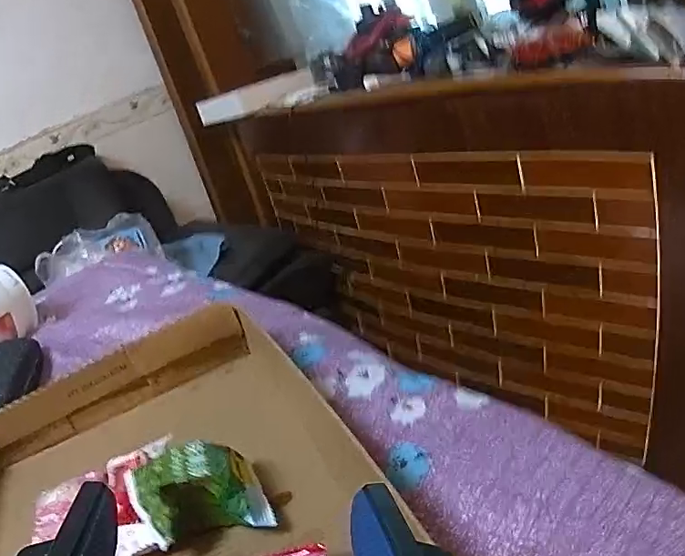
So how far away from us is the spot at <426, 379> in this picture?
284 millimeters
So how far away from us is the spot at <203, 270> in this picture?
1283 millimeters
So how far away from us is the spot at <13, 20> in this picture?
1448 millimeters
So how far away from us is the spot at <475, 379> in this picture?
1066 millimeters
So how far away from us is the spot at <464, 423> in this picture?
248 millimeters
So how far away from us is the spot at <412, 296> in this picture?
1097 millimeters
